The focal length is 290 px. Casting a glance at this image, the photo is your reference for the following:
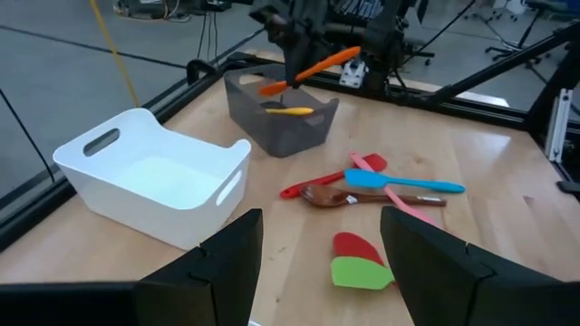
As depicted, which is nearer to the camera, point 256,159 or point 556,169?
point 256,159

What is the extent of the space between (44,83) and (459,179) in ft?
10.064

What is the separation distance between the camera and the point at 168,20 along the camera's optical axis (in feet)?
13.344

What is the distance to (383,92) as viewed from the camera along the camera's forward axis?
27.21 inches

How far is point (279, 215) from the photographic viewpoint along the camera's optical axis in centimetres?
39.1

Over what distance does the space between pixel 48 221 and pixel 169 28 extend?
4.131 meters

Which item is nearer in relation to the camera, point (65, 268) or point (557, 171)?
point (65, 268)

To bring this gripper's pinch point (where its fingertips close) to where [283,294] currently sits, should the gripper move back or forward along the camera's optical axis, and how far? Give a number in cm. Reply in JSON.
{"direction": "forward", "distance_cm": 19.3}

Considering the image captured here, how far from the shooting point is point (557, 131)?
1.897 feet

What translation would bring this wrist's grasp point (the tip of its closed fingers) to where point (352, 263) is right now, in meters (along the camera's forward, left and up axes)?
(0.207, -0.055, -0.086)

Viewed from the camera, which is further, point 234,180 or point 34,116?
point 34,116

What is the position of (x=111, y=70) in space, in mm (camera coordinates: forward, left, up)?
(2699, 1684, 893)

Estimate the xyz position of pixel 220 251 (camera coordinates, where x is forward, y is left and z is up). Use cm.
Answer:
(7.2, 1.8, -2.1)

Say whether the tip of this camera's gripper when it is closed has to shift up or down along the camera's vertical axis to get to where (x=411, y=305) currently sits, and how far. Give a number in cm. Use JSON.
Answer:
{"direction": "down", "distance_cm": 2.1}

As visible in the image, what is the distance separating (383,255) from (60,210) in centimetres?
40.4

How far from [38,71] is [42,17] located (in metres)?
1.652

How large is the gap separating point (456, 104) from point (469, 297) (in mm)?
731

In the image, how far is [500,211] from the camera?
438mm

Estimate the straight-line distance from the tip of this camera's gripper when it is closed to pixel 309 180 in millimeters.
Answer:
343

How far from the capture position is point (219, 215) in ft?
1.123

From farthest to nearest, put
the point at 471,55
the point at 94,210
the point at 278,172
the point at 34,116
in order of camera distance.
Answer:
the point at 471,55, the point at 34,116, the point at 278,172, the point at 94,210

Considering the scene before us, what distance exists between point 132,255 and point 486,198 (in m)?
0.503

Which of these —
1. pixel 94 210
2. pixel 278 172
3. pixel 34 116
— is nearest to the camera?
pixel 94 210

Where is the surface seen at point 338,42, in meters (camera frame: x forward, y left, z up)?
(0.986, -0.156, 0.419)

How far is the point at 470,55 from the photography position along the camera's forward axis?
3.848 metres

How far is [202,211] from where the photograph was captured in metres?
0.293

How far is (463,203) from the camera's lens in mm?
445
